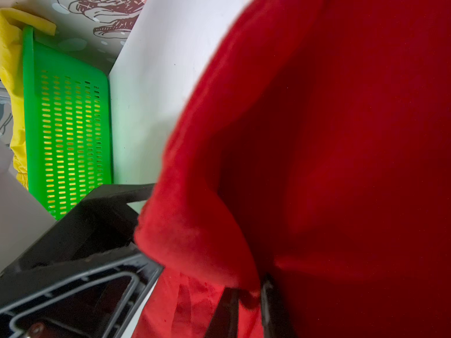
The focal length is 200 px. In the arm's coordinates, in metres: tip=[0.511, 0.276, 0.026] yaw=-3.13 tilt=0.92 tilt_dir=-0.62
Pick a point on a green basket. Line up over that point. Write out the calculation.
Green basket: at (65, 86)
Where the gripper would land: (256, 279)
Gap right in the image ≈ -0.334 m
Gap up in the image ≈ 0.176 m
Image right, in the arm's axes = (cos(yaw), sin(yaw)) = (cos(-3.13), sin(-3.13)) = (-1.000, -0.012)
Image up, in the arm's axes = (-sin(yaw), cos(yaw)) = (0.012, -1.000)
Move = gap right × image right + gap up × image up = -0.334 × (-1.000, -0.012) + 0.176 × (0.012, -1.000) = (0.336, -0.172) m
Goal = tip + move = (0.511, 0.276) + (0.336, -0.172) = (0.847, 0.104) m
Length of the move = √(0.336² + (-0.172)²) = 0.377 m
Lined up before the move (within 0.02 m)? 0.377 ≥ 0.02, so no
